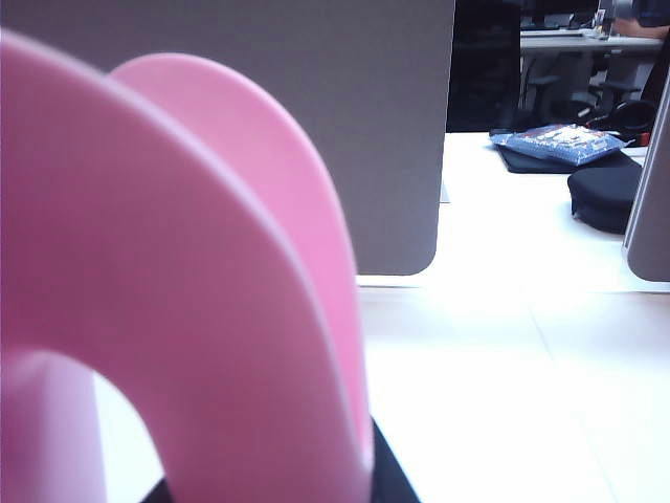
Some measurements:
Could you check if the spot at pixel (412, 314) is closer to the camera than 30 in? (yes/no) yes
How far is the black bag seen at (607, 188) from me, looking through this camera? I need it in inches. 26.6 in
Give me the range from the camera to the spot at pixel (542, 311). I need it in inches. 20.3 in
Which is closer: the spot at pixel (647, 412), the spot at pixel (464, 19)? the spot at pixel (647, 412)
